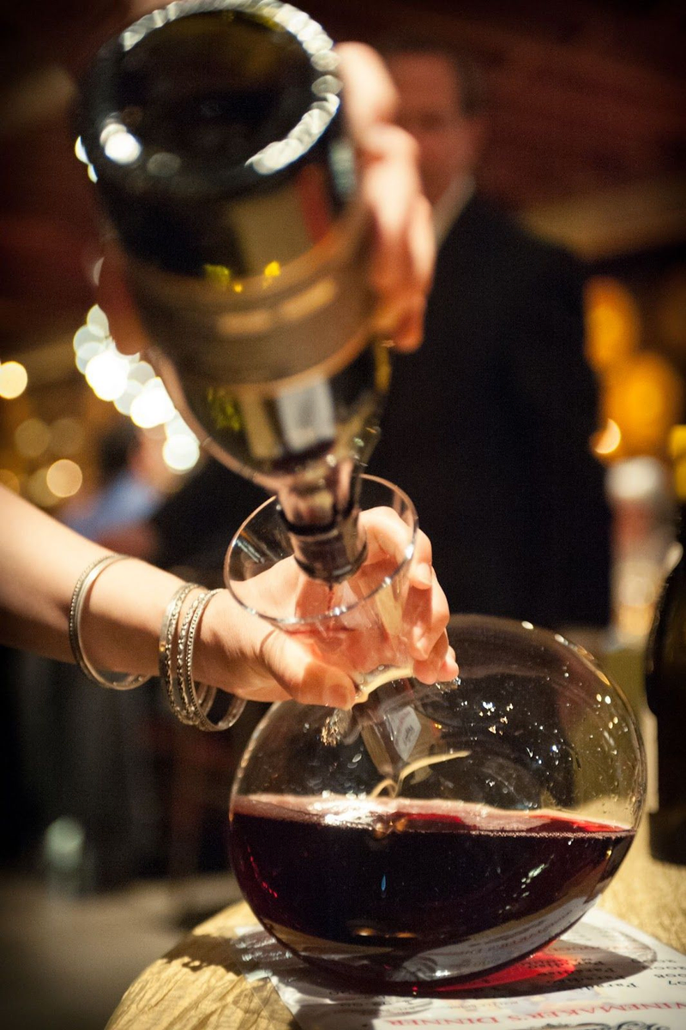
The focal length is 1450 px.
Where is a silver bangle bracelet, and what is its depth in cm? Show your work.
Position in the image: (167, 651)
Endpoints: (177, 717), (180, 586)
Size in the image = sqrt((180 - 177)^2 + (717 - 586)^2) = 131 px
Real size: about 7.0 cm
Distance = focal length * real size / size in the image = 1450 * 7.0 / 131 = 77.5 cm
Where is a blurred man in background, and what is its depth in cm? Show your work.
Position in the image: (467, 398)
Endpoints: (464, 608), (467, 61)
Size in the image = sqrt((467 - 464)^2 + (608 - 61)^2) = 547 px
Real size: about 67.6 cm
Distance = focal length * real size / size in the image = 1450 * 67.6 / 547 = 179.2 cm
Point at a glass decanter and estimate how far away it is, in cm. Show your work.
Position in the image: (428, 781)
Endpoints: (271, 500), (514, 962)
Size in the image = sqrt((514 - 271)^2 + (962 - 500)^2) = 522 px
Real size: about 25.5 cm
Distance = focal length * real size / size in the image = 1450 * 25.5 / 522 = 70.8 cm
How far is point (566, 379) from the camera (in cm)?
180.3
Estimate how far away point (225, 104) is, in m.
0.551
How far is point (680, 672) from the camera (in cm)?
101.3
